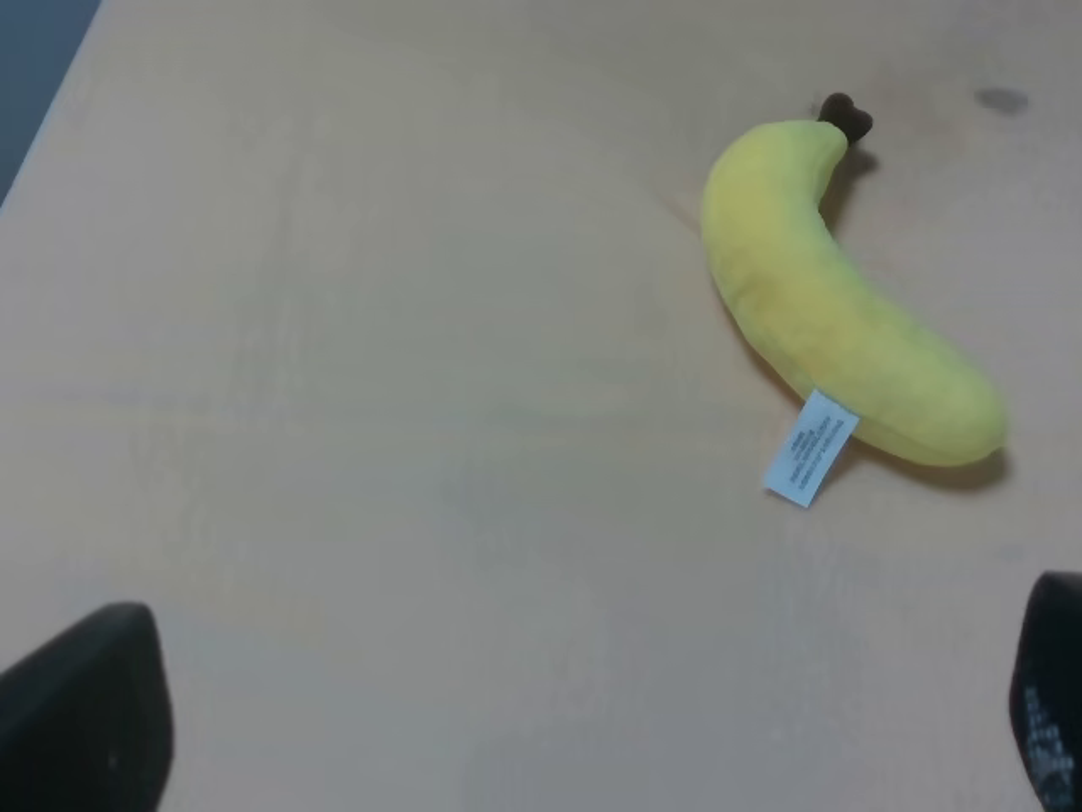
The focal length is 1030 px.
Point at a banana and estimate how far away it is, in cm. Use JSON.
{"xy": [802, 305], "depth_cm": 38.9}
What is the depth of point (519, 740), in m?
0.342
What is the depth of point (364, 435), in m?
0.402
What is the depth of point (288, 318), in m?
0.431
